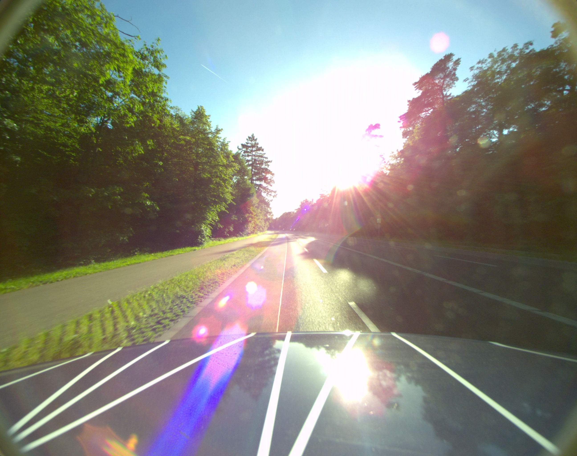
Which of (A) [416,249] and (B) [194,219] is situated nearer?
(A) [416,249]

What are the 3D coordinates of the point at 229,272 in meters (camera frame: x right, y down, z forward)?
(-2.39, 1.66, 8.03)

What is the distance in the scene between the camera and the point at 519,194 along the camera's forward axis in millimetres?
13505

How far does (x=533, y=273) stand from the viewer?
650cm

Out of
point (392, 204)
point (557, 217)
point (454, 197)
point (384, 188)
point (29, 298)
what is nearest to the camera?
point (29, 298)

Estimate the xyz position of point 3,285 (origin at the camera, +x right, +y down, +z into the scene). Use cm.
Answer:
(-867, 168, 614)

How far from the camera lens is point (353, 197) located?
1981 inches

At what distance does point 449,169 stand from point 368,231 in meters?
19.3

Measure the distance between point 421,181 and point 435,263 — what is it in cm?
1491

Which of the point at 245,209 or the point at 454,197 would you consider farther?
the point at 245,209

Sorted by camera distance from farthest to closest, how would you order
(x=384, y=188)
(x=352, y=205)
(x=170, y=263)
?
(x=352, y=205) > (x=384, y=188) > (x=170, y=263)

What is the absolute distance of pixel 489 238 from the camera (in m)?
16.3

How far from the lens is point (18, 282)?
6553mm

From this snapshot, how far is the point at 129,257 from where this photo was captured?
12038 mm

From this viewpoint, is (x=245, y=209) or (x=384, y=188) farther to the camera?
(x=384, y=188)

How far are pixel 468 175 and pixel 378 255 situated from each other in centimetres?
1293

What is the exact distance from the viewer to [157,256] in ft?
39.6

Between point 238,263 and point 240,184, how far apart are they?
22.6 metres

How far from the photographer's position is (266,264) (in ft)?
32.1

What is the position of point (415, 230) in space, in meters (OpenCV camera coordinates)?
(17.43, 0.00, 27.96)

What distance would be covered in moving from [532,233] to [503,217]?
3.37m

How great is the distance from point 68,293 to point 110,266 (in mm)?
4405

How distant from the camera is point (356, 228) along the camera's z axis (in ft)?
152
